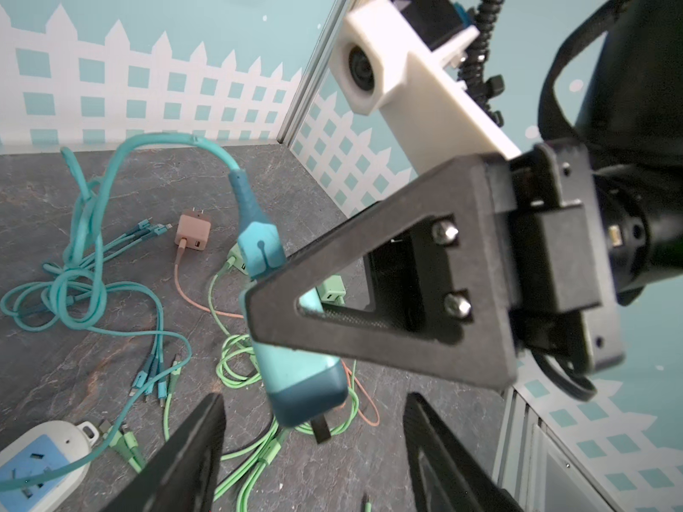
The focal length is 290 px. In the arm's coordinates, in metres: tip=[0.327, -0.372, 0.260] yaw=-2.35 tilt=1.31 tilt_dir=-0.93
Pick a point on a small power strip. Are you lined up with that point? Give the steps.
Small power strip: pixel (54, 443)
Spot straight below the gripper: (309, 412)
Offset right in the picture: about -0.101 m
Offset up in the picture: about 0.030 m, after correcting for the viewing angle (in raw pixels, the point is below the landing spot)
Picture right, in the arm's axes = (cos(yaw), sin(yaw)) = (cos(-2.35), sin(-2.35)) = (-0.703, -0.711)
Picture up, in the arm's axes = (-sin(yaw), cos(yaw)) = (0.711, -0.703)
Move = offset right * picture right + offset up * picture up = -0.101 * (-0.703, -0.711) + 0.030 * (0.711, -0.703) = (0.092, 0.051) m
Goal = tip + move = (0.327, -0.372) + (0.092, 0.051) = (0.419, -0.321) m
Distance to move = sqrt(0.092^2 + 0.051^2) = 0.105 m
Lined up (within 0.02 m)? 0.105 >= 0.02, so no
